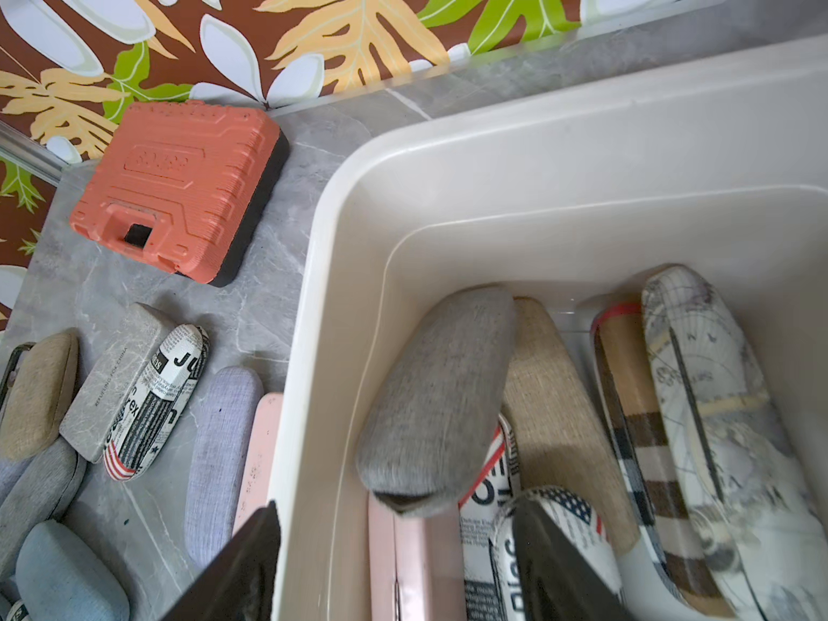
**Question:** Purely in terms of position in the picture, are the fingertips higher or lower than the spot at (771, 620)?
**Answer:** Higher.

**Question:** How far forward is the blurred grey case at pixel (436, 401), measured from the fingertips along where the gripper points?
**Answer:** About 6.4 cm.

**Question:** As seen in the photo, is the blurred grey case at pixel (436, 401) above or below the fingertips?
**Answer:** Above.

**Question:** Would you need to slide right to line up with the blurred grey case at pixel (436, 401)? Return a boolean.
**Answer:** true

